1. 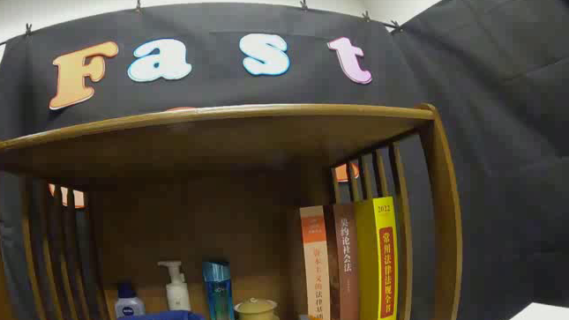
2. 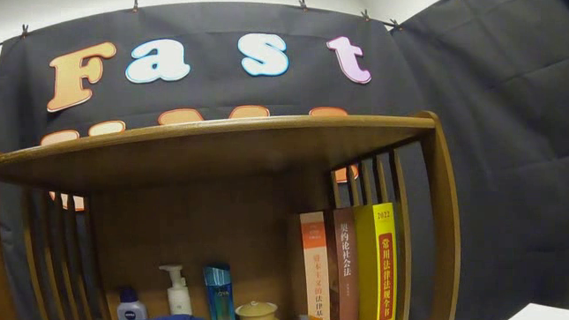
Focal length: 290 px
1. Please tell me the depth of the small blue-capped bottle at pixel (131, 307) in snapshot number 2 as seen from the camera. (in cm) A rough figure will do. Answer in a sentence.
The small blue-capped bottle at pixel (131, 307) in snapshot number 2 has a depth from the camera of 44 centimeters.
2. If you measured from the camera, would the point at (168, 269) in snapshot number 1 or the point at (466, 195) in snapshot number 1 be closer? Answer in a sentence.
When the point at (168, 269) in snapshot number 1 and the point at (466, 195) in snapshot number 1 are compared by distance to the camera, the closer is the point at (168, 269) in snapshot number 1.
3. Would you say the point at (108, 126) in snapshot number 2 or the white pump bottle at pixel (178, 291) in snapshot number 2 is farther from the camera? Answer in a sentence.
Of the pair the point at (108, 126) in snapshot number 2 and the white pump bottle at pixel (178, 291) in snapshot number 2, the one farther out is the point at (108, 126) in snapshot number 2.
